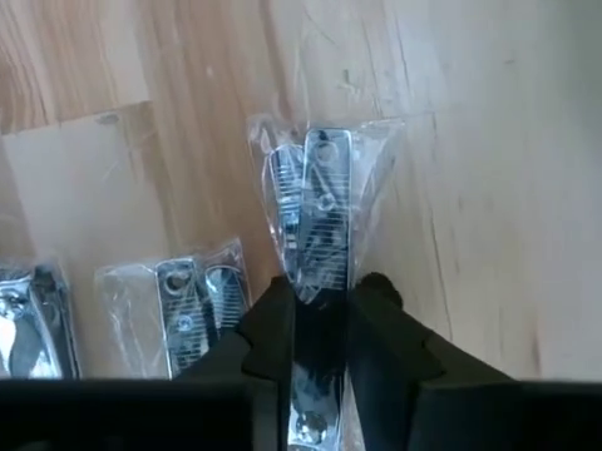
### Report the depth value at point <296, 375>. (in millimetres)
100 millimetres

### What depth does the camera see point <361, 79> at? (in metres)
0.097 metres

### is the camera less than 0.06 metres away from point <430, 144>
No

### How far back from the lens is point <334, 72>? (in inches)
3.8 inches

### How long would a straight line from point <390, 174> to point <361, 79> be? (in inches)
0.9 inches

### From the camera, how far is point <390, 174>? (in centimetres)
10.1 centimetres

